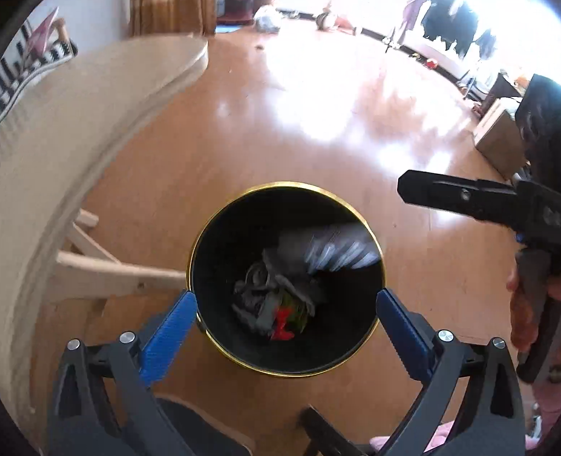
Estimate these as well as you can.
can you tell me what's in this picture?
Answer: a gripper with open blue-tipped jaws is over a round black bin with some crumpled trash in it, on a glossy brown floor beside a curved light-coloured table.
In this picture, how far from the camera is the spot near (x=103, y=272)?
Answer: 18.8 centimetres
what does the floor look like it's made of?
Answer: it looks like shiny reddish-brown wood.
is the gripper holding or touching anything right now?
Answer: no, its jaws are open and don't seem to be touching anything.
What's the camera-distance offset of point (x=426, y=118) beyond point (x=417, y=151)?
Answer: 17.5 centimetres
